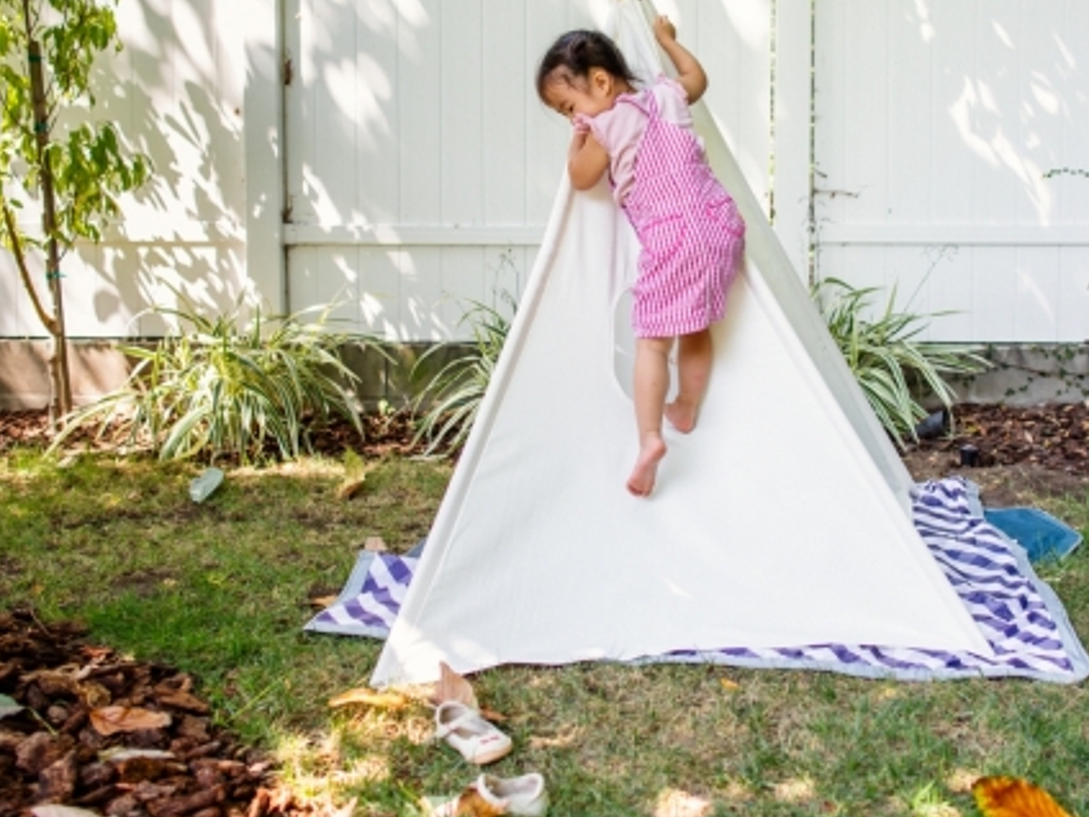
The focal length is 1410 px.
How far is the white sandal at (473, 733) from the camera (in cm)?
234.4
